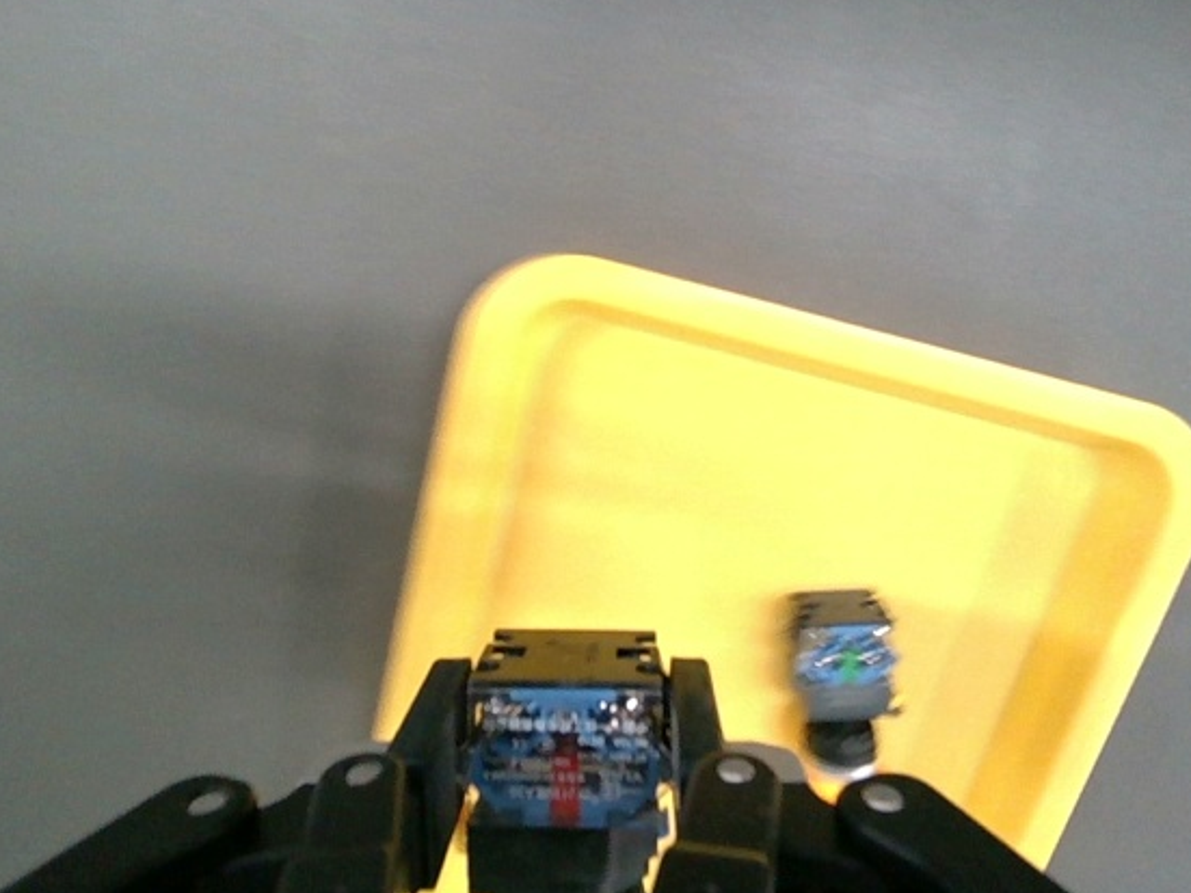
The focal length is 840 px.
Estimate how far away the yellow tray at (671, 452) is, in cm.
30.0
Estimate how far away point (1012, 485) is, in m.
0.32
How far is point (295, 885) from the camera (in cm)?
8.8
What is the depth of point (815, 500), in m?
0.32
